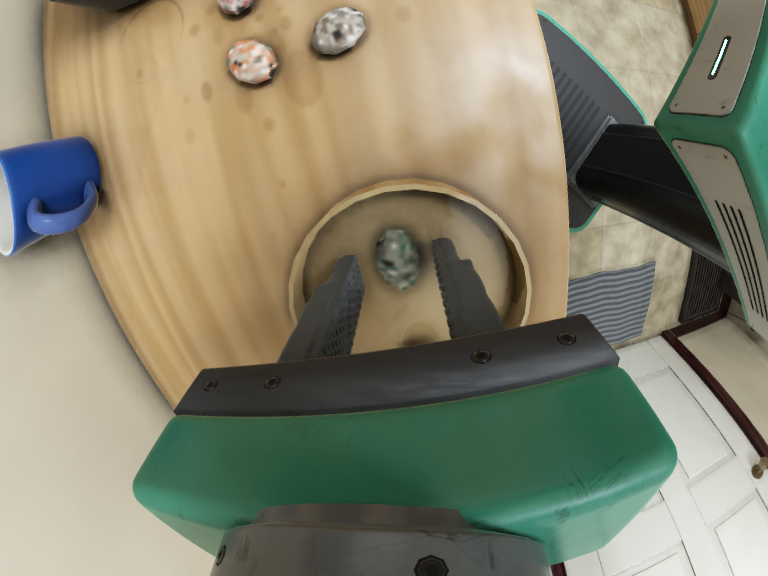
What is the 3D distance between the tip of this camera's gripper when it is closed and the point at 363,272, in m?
0.033

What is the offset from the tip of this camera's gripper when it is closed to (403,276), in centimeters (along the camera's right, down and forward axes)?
(0.4, 0.6, 0.6)

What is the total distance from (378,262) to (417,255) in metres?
0.024

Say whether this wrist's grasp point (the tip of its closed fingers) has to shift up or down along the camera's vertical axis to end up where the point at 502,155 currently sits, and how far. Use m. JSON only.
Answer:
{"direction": "up", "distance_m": 0.068}

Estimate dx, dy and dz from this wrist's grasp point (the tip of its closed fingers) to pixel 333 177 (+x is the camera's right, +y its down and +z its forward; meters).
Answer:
(-0.039, -0.055, 0.001)

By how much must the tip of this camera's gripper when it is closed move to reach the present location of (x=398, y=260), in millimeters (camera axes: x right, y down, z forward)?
(1, -3, 1)

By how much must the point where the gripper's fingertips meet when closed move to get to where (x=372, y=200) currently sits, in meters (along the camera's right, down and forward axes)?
(-0.015, -0.040, 0.004)

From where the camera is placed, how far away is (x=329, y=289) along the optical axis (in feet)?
0.470

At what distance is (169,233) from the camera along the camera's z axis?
0.206 meters

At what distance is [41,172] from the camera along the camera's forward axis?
11.8 cm

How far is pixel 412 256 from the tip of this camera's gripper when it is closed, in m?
0.011

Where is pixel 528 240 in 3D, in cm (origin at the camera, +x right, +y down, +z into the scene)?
(9.7, -3.2, 19.7)

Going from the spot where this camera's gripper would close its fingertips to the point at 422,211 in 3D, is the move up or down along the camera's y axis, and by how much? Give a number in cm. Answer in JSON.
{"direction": "up", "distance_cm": 3.4}

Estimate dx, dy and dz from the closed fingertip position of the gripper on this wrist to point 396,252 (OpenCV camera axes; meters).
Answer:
(0.000, -0.008, -0.001)

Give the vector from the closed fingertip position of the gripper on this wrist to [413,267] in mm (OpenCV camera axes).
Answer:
(10, 1, 5)

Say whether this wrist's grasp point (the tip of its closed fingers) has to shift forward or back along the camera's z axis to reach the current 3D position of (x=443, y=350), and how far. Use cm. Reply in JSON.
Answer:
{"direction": "back", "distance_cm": 11.3}

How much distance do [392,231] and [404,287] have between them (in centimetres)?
3.6

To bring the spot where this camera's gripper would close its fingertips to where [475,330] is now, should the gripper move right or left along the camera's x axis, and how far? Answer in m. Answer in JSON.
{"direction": "right", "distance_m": 0.020}

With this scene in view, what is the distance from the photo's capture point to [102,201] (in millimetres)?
194

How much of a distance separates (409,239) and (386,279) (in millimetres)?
29
